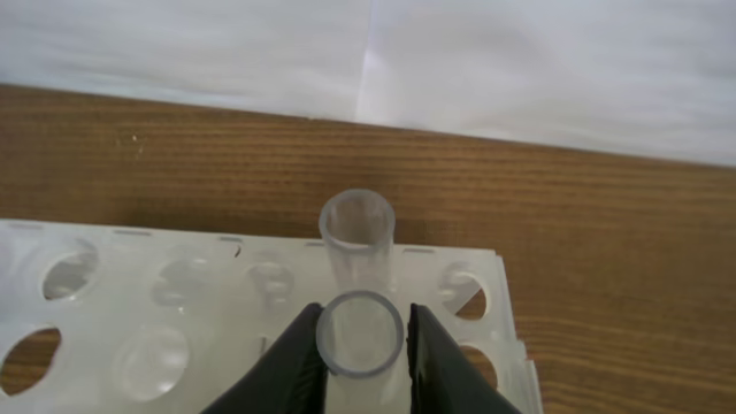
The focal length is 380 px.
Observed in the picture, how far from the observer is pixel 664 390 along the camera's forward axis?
20.1 centimetres

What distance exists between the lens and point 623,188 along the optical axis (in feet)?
0.91

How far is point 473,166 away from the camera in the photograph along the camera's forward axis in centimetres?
27.2

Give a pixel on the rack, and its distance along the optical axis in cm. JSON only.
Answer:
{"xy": [138, 299], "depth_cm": 11.3}

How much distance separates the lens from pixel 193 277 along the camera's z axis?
0.12 metres

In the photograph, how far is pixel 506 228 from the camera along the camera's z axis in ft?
0.81

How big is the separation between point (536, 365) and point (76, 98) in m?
0.35

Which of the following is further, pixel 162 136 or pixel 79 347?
pixel 162 136

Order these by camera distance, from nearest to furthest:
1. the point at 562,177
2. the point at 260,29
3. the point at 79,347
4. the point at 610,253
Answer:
the point at 79,347, the point at 260,29, the point at 610,253, the point at 562,177

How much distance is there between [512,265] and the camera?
0.763ft

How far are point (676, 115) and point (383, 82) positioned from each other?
0.20 m

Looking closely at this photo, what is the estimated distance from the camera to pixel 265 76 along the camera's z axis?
0.822 ft

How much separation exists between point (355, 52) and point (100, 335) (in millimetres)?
196

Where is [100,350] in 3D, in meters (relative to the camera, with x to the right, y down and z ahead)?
(-0.078, 0.041, 0.109)

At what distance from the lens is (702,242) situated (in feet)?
0.84

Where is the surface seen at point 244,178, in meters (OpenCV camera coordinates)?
(-0.079, -0.021, 0.245)

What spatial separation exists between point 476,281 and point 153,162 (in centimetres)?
22.1

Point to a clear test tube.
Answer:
(360, 331)

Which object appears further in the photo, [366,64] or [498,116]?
[498,116]
